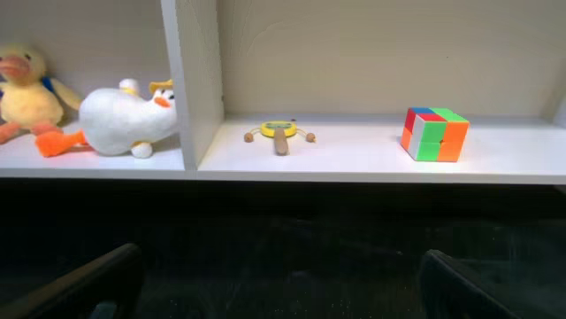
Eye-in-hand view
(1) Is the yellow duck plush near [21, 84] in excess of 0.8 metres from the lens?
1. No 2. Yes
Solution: 1.
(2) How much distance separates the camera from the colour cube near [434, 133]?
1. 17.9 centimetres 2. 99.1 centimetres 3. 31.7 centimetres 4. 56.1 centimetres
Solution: 3.
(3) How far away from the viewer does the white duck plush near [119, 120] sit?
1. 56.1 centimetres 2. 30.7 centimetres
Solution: 2.
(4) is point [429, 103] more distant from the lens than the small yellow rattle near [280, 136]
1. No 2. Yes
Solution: 2.
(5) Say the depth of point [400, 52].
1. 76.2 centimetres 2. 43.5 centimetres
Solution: 2.
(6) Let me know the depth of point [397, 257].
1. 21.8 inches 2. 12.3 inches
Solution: 2.
